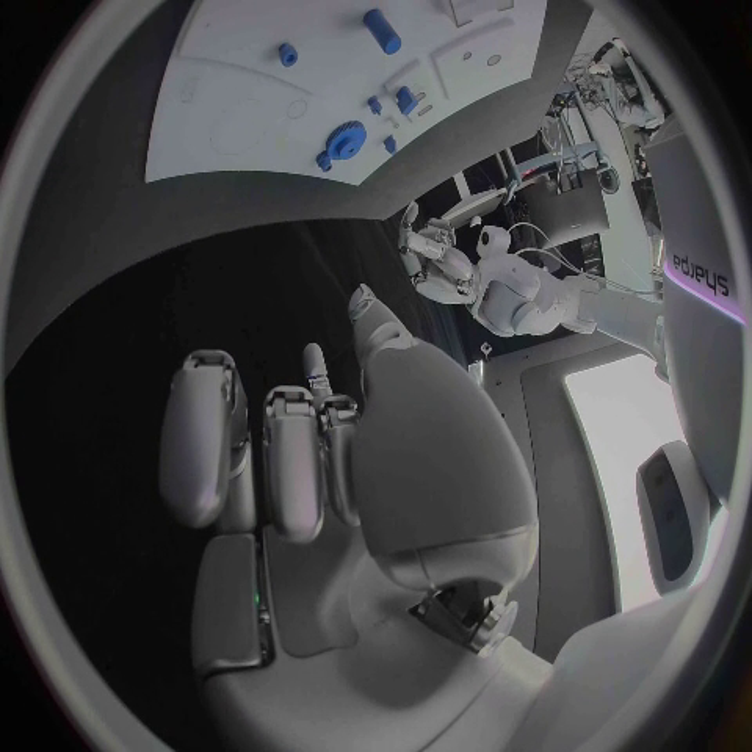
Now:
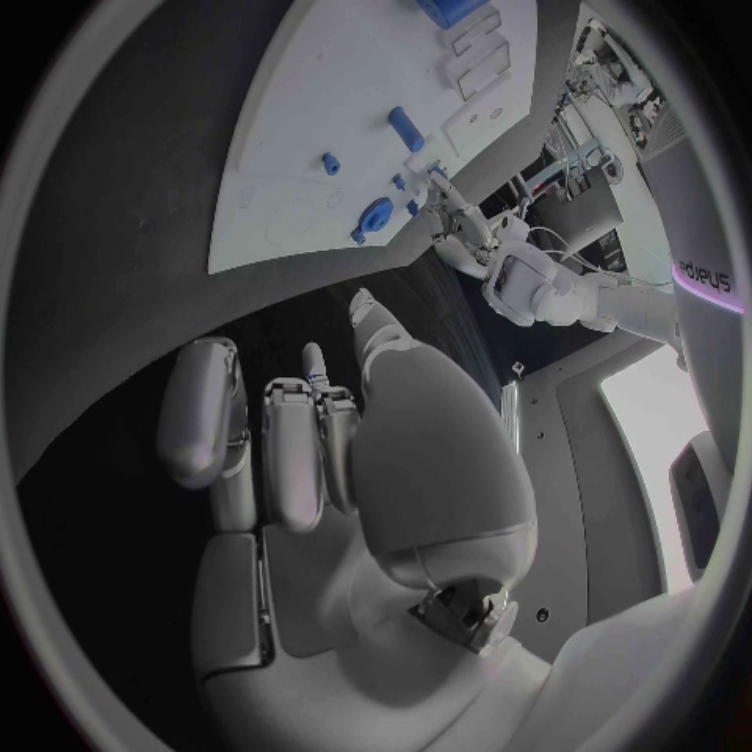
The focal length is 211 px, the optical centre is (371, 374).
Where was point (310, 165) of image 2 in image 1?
[265, 54]
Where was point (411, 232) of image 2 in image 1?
[387, 178]
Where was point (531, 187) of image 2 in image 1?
[522, 171]
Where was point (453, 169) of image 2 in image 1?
[439, 113]
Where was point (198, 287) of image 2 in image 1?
[133, 198]
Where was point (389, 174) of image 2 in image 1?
[363, 94]
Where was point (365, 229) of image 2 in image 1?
[332, 155]
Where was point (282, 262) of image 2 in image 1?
[233, 179]
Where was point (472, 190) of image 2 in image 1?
[458, 149]
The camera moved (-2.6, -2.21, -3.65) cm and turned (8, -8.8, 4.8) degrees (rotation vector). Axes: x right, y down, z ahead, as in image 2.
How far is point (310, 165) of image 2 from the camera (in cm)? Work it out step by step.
Match in image 1: (265, 54)
Lens distortion: too large to triangulate
Estimated depth: about 14.3 cm
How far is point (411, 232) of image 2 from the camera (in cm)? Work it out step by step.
Match in image 1: (387, 178)
Lens distortion: too large to triangulate
Estimated depth: about 50.2 cm
